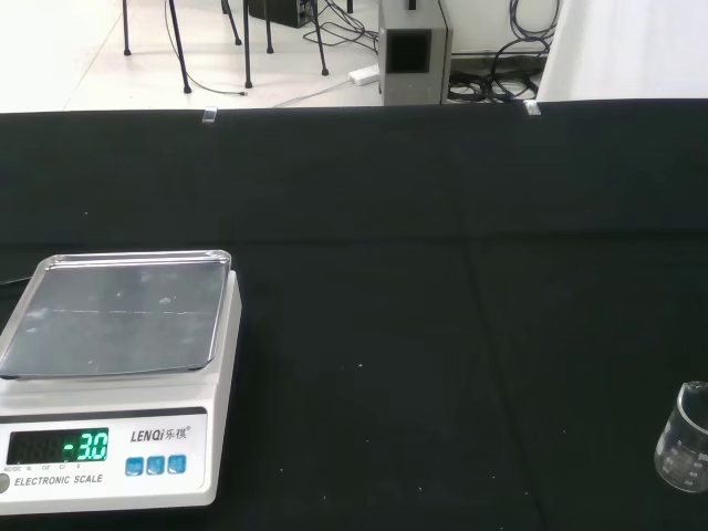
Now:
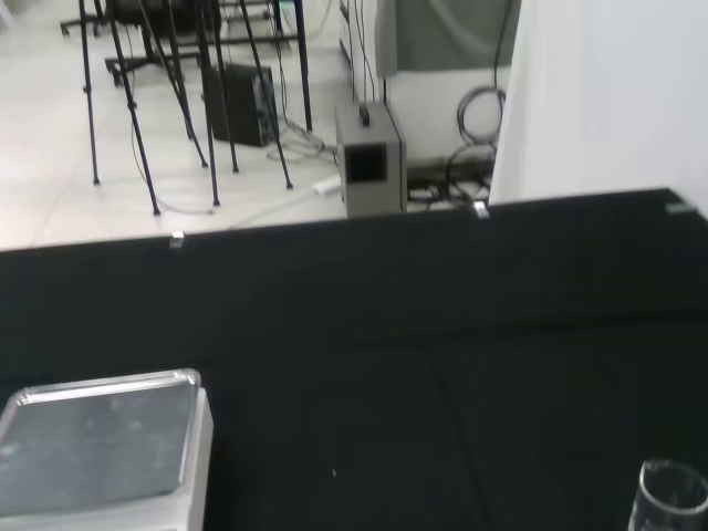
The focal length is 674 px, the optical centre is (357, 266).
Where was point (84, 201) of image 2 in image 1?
[115, 72]
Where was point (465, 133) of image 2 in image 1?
[516, 26]
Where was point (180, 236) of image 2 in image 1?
[214, 111]
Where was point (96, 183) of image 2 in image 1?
[127, 54]
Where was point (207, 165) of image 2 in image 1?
[241, 43]
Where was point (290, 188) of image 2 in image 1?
[326, 75]
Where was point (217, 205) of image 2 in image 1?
[249, 87]
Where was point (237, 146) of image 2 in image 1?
[273, 24]
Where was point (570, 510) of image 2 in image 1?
[598, 421]
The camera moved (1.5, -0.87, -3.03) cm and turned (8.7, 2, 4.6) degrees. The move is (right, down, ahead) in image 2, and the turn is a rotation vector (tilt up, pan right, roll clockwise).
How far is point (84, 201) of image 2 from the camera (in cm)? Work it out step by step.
In image 1: (115, 72)
Lens distortion: small
With the camera's turn undone = (115, 72) rotated by (-8.7, -2, -4.6) degrees = (85, 197)
Parallax in y = 197 − 201 = -4 px, too small to triangulate
Depth ≈ 284.2 cm
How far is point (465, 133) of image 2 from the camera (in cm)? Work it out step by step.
In image 1: (516, 26)
Lens distortion: small
With the camera's turn undone = (516, 26) rotated by (-8.7, -2, -4.6) degrees = (471, 127)
Parallax in x = 471 − 465 = 6 px, too small to triangulate
Depth ≈ 267.1 cm
